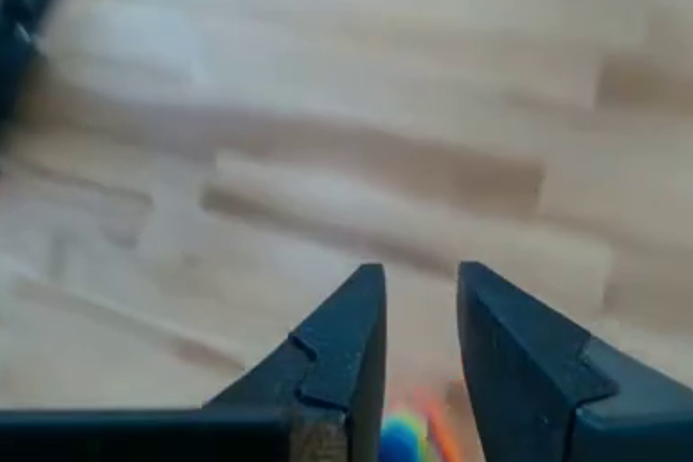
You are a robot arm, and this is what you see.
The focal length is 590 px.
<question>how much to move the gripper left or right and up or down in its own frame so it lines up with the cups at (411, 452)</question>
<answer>Right: 0.3 inches, down: 6.4 inches.</answer>
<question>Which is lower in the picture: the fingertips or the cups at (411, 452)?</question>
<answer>The cups at (411, 452).</answer>
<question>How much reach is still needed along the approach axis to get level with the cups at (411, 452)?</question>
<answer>4.8 inches.</answer>
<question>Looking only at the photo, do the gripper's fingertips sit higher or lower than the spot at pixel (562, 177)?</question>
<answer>Lower.</answer>
